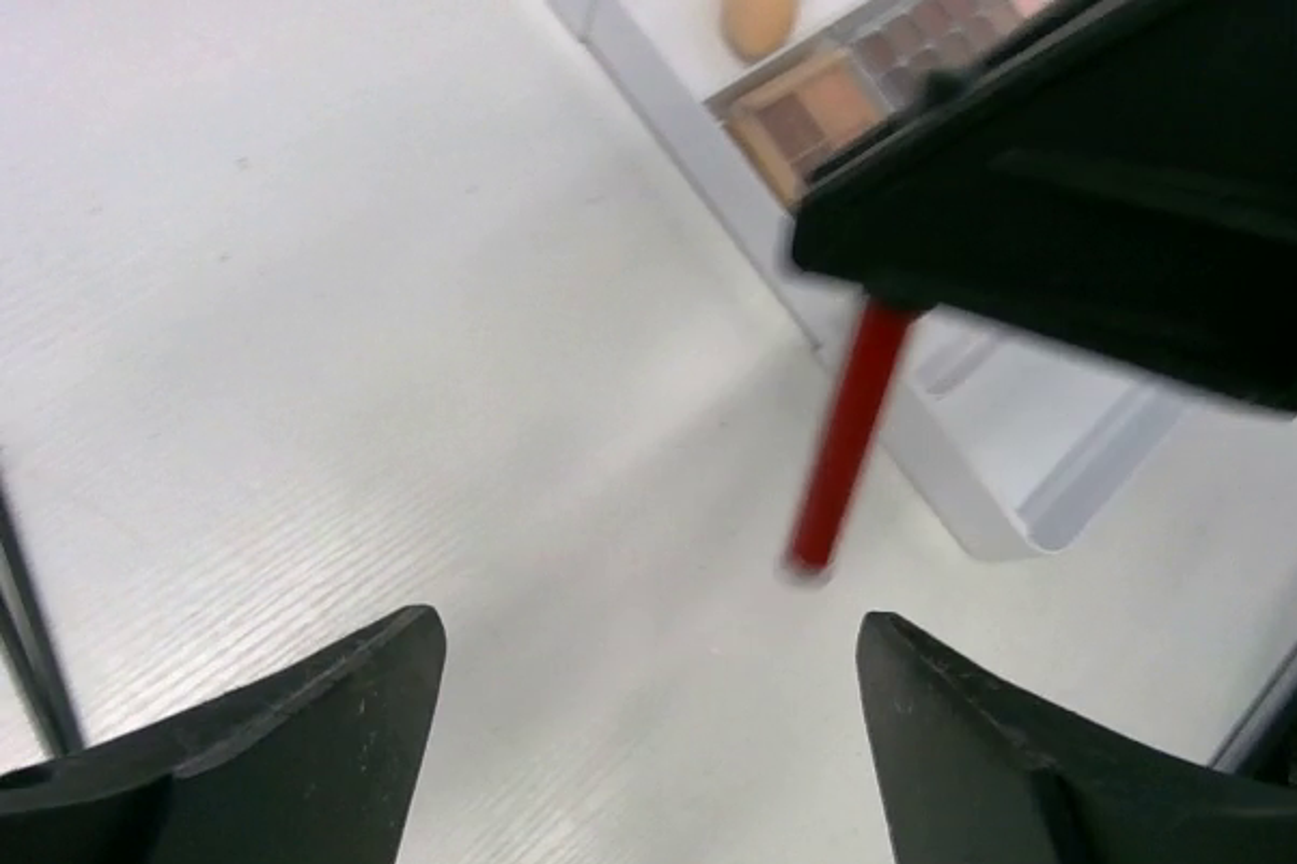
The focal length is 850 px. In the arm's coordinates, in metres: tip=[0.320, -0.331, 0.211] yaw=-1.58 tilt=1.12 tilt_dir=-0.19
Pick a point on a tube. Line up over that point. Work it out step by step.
Tube: pixel (845, 442)
Going straight down, the gripper lands at: (500, 665)
Error right in the picture: about 0.035 m
Error up in the picture: about 0.034 m
Picture right, in the arm's axes = (cos(yaw), sin(yaw)) = (cos(-1.58), sin(-1.58)) = (-0.009, -1.000)
Picture up, in the arm's axes = (-sin(yaw), cos(yaw)) = (1.000, -0.009)
Move = error right * picture right + error up * picture up = 0.035 * (-0.009, -1.000) + 0.034 * (1.000, -0.009) = (0.034, -0.035) m
Goal = tip + move = (0.320, -0.331) + (0.034, -0.035) = (0.354, -0.366) m
Distance to move = sqrt(0.034^2 + (-0.035)^2) = 0.049 m
Lined up before the move (within 0.02 m)? 0.049 >= 0.02, so no
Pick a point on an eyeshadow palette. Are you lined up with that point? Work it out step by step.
Eyeshadow palette: pixel (826, 102)
Going straight down, the gripper lands at: (500, 665)
Error right in the picture: about 0.126 m
Error up in the picture: about 0.247 m
Picture right, in the arm's axes = (cos(yaw), sin(yaw)) = (cos(-1.58), sin(-1.58)) = (-0.009, -1.000)
Picture up, in the arm's axes = (-sin(yaw), cos(yaw)) = (1.000, -0.009)
Move = error right * picture right + error up * picture up = 0.126 * (-0.009, -1.000) + 0.247 * (1.000, -0.009) = (0.246, -0.128) m
Goal = tip + move = (0.320, -0.331) + (0.246, -0.128) = (0.566, -0.459) m
Distance to move = sqrt(0.246^2 + (-0.128)^2) = 0.277 m
Lined up (within 0.02 m)? 0.277 >= 0.02, so no
